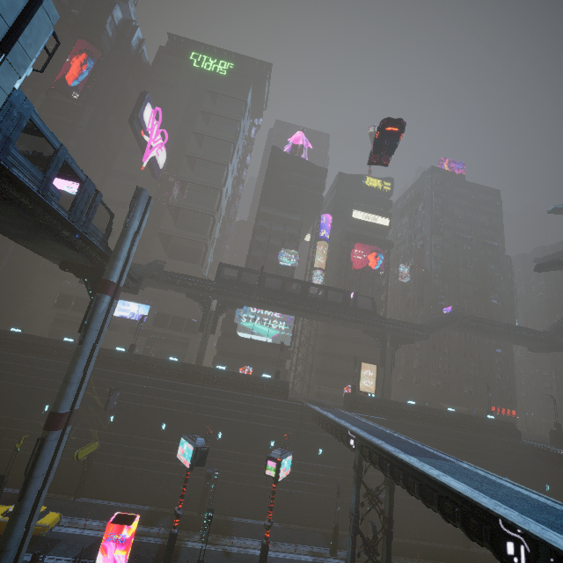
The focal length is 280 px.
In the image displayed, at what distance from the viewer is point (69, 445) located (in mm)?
28844

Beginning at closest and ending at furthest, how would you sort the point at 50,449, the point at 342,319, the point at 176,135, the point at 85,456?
the point at 50,449 < the point at 85,456 < the point at 342,319 < the point at 176,135

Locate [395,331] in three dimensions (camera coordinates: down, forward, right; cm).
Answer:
(692, 3919, 1586)

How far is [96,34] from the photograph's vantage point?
57.7 m

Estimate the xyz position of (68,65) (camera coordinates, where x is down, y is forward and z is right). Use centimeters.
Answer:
(-4457, 5809, -4402)

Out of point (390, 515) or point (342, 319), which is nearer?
point (390, 515)

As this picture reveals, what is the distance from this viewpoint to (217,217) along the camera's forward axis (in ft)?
193

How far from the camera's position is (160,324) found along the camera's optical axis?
47969 mm

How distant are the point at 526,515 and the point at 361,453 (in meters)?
11.9

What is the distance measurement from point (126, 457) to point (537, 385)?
96.8 metres

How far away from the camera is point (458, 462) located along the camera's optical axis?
1560 cm

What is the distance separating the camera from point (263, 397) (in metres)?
33.2

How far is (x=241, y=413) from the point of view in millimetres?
32188

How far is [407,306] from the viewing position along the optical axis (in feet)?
190

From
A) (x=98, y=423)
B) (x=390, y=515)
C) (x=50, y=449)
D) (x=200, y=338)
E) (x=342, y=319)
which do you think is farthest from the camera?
(x=200, y=338)

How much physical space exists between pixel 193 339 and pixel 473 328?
4431 centimetres

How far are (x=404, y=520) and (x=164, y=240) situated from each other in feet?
177

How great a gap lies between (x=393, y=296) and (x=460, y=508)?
2216 inches

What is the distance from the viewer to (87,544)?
21.7 meters

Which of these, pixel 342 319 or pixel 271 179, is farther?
pixel 271 179

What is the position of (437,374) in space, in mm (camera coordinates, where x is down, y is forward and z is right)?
(15567, 47219, 26192)

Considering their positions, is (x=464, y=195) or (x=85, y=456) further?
(x=464, y=195)

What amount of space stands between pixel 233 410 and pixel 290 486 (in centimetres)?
1024
